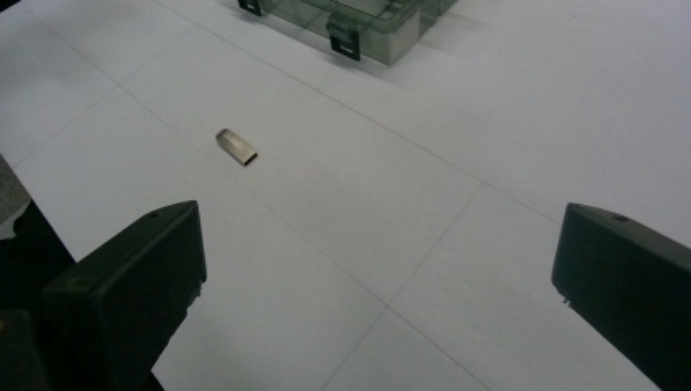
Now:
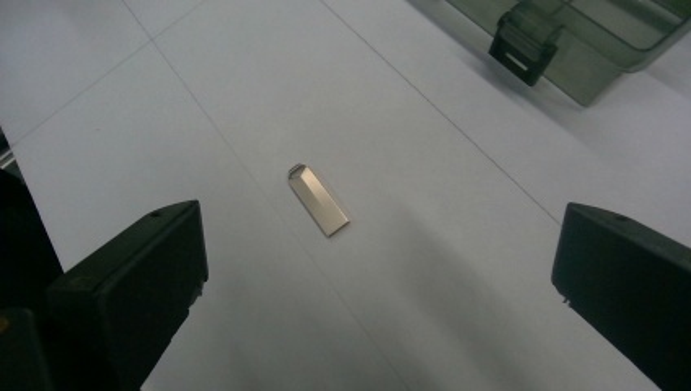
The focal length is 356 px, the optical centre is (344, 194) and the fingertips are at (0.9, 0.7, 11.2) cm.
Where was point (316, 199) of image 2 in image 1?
[234, 145]
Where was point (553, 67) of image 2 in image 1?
[363, 46]
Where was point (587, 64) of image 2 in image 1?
[375, 38]
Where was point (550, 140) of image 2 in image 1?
[373, 87]
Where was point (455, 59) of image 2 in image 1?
[316, 58]
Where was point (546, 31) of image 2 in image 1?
[347, 24]
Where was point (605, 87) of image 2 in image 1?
[387, 48]
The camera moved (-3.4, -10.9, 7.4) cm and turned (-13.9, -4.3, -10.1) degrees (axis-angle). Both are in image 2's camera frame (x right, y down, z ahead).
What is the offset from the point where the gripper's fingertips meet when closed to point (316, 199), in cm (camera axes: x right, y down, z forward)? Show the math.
Match in image 1: (234, 145)
Lens distortion: small
With the camera's turn undone = (234, 145) rotated by (13.9, 4.3, 10.1) degrees = (274, 37)
Parallax in y = 37 - 199 = -162 px
Pixels from centre = 37 - 194 = -157 px
Depth = (focal length * move down - pixels from centre * move ahead) / parallax = (356 * (-10.9) - (-157) * 7.4) / (-162) = (-3880.4 - (-1161.8)) / (-162) = -2718.6 / (-162) = 16.8 cm
Right of the camera = (x - centre x) * depth / focal length = (316 - 344) * 16.8 / 356 = -1.3 cm
Down from the camera = (y - centre y) * depth / focal length = (199 - 194) * 16.8 / 356 = 0.2 cm
From the fingertips = (right, down, depth) - fingertips = (-1.3, 0.2, 16.8) - (0.9, 0.7, 11.2) = (-2.2, -0.5, 5.6) cm
Between the fingers? no
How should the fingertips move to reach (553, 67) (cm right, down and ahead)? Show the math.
Match in image 1: (363, 46)
Lens distortion: small
With the camera's turn undone = (363, 46) rotated by (13.9, 4.3, 10.1) degrees = (433, -62)
Parallax in y = -62 - 67 = -129 px
Pixels from centre = -62 - 194 = -256 px
Depth = (focal length * move down - pixels from centre * move ahead) / parallax = (356 * (-10.9) - (-256) * 7.4) / (-129) = (-3880.4 - (-1894.4)) / (-129) = -1986 / (-129) = 15.4 cm
Right of the camera = (x - centre x) * depth / focal length = (553 - 344) * 15.4 / 356 = 9.0 cm
Down from the camera = (y - centre y) * depth / focal length = (67 - 194) * 15.4 / 356 = -5.5 cm
From the fingertips = (right, down, depth) - fingertips = (9.0, -5.5, 15.4) - (0.9, 0.7, 11.2) = (8.1, -6.2, 4.2) cm
Between the fingers? no
